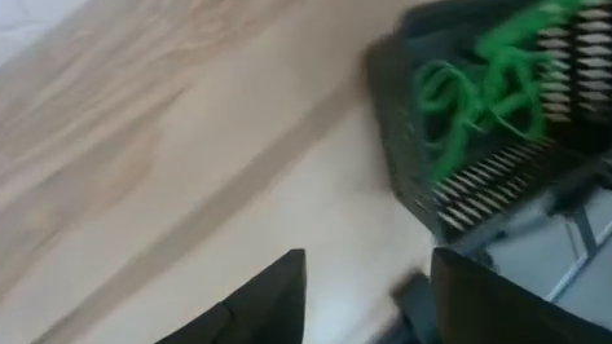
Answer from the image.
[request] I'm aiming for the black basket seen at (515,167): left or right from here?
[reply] Right.
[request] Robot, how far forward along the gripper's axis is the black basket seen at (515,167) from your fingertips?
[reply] Approximately 16cm.
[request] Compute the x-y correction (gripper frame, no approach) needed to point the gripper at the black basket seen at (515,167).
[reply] Right 10cm, down 2cm.
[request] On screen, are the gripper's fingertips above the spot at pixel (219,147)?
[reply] No.
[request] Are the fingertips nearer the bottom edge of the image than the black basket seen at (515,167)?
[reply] Yes.
